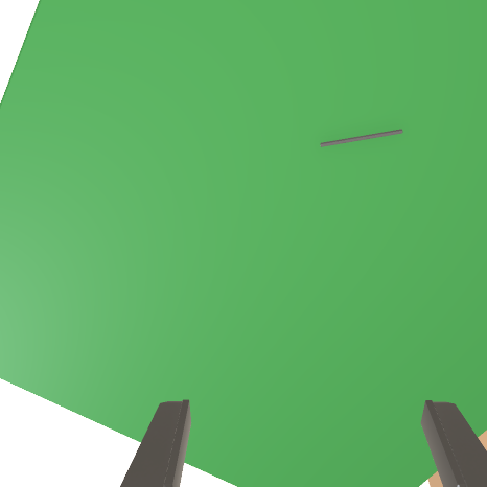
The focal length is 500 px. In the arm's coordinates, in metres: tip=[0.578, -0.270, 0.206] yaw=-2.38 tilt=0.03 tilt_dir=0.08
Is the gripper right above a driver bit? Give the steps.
Driver bit: at (361, 138)
Going straight down, the gripper lands at: (290, 151)
Gap right in the picture ≈ 0.055 m
Gap up in the picture ≈ 0.013 m
Picture right, in the arm's axes = (cos(yaw), sin(yaw)) = (cos(-2.38), sin(-2.38)) = (-0.724, -0.690)
Picture up, in the arm's axes = (-sin(yaw), cos(yaw)) = (0.690, -0.724)
Move = gap right × picture right + gap up × picture up = 0.055 × (-0.724, -0.690) + 0.013 × (0.690, -0.724) = (-0.031, -0.047) m
Target = tip + move = (0.578, -0.270) + (-0.031, -0.047) = (0.547, -0.317) m
Distance to move = √((-0.031)² + (-0.047)²) = 0.056 m
Lined up (within 0.02 m)? 0.056 ≥ 0.02, so no
